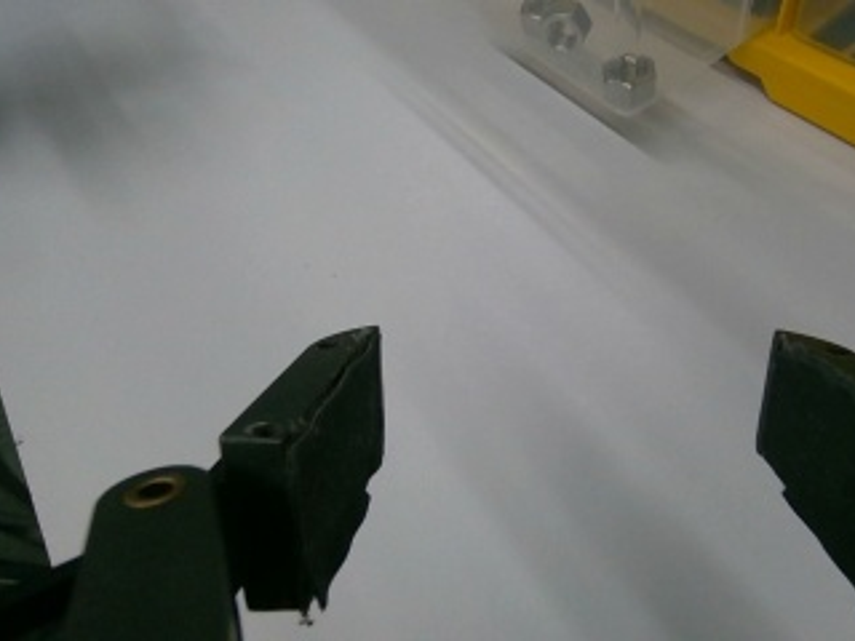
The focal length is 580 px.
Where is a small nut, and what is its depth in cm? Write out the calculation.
Location: (631, 70)
Opposite edges: (629, 54), (629, 110)
Size in pixels = 110 - 54 = 56 px
True size ~ 2.4 cm
Distance from the camera = focal length * true size / size in pixels = 580 * 2.4 / 56 = 24.9 cm
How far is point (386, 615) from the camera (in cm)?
17.8
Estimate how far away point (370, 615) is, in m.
0.179
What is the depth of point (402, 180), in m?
0.278
